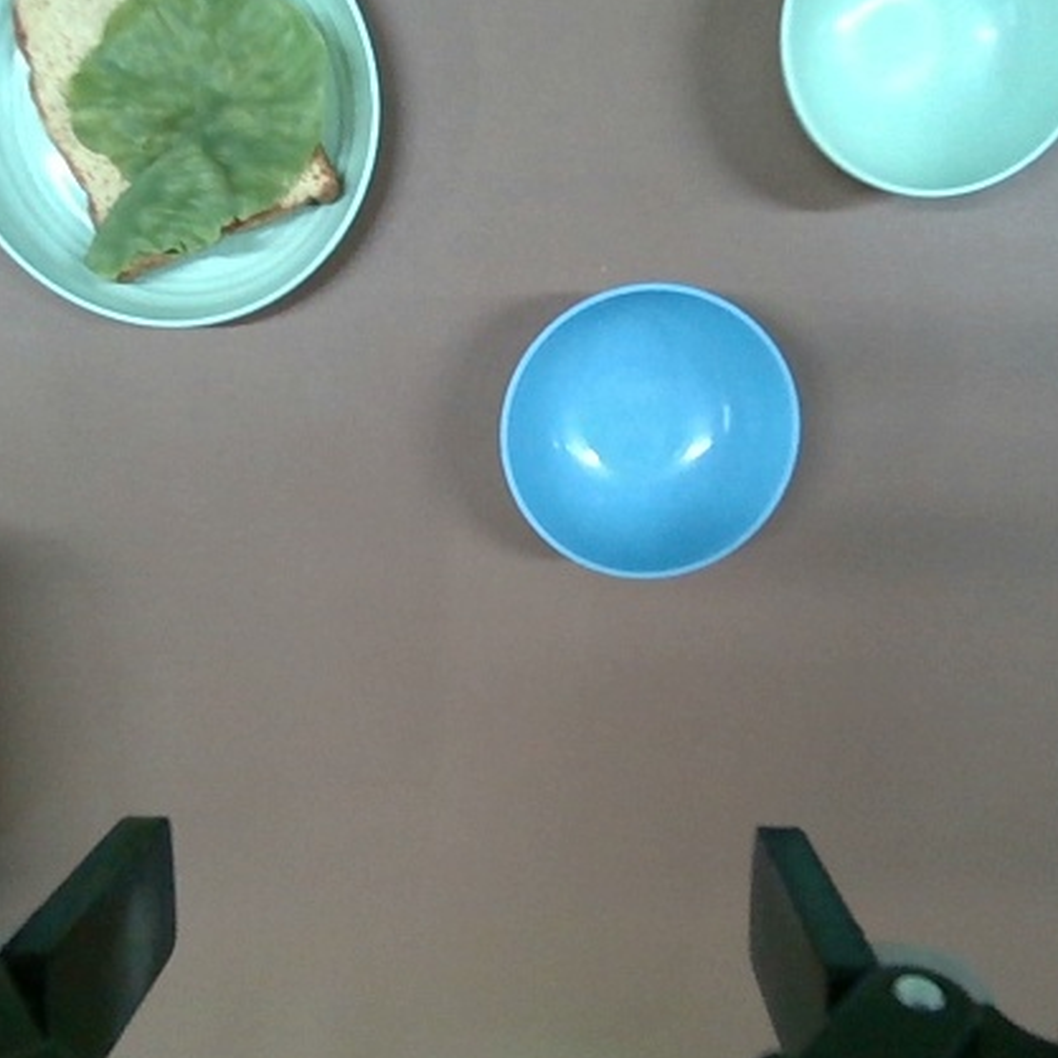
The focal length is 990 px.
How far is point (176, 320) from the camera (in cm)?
45.8
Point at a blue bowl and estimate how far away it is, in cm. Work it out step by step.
Position in the image: (650, 419)
Edges: (501, 431), (797, 431)
Span in the image = 797 - 501 = 296 px
Physical span ≈ 13.7 cm
Distance = focal length · physical span / span in the image = 990 · 13.7 / 296 = 45.8 cm
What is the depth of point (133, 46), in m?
0.428
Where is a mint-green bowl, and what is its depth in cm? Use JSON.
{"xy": [942, 8], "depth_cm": 44.1}
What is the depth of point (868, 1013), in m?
0.103
